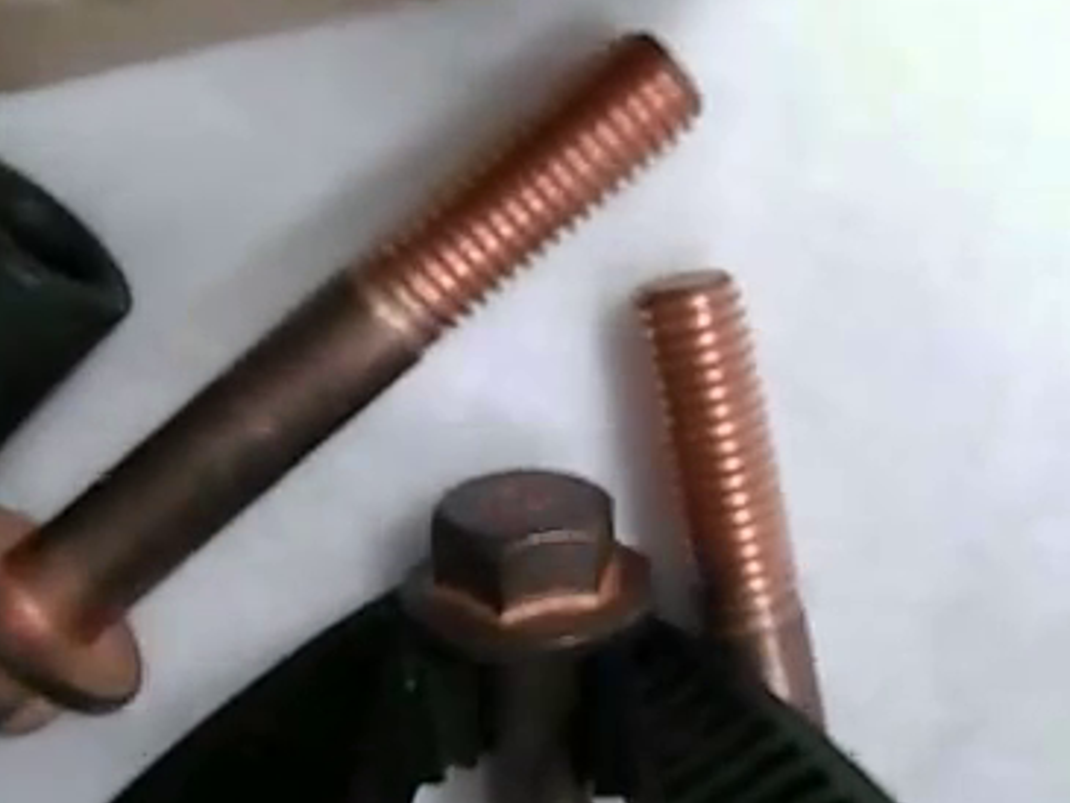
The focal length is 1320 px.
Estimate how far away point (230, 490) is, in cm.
12.9
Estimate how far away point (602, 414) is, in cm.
13.5
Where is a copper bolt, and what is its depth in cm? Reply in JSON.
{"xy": [532, 587], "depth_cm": 12.1}
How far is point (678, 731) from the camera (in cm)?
11.1
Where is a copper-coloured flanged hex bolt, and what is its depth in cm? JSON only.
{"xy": [707, 382], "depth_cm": 12.8}
